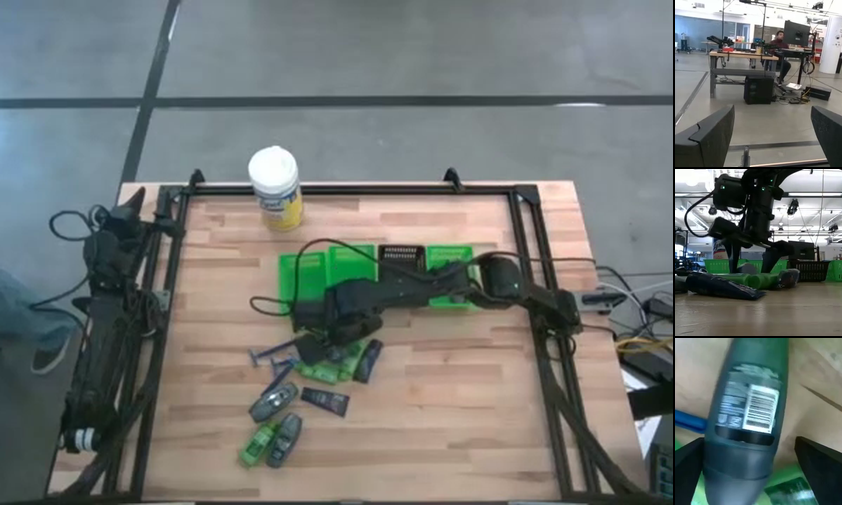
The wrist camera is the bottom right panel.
What two moves in the plane perpendicular to the gripper's axis would put the TCP in line with the dark grey plastic tube @ <747, 416>, in cm? left: 0.6, up: 3.1
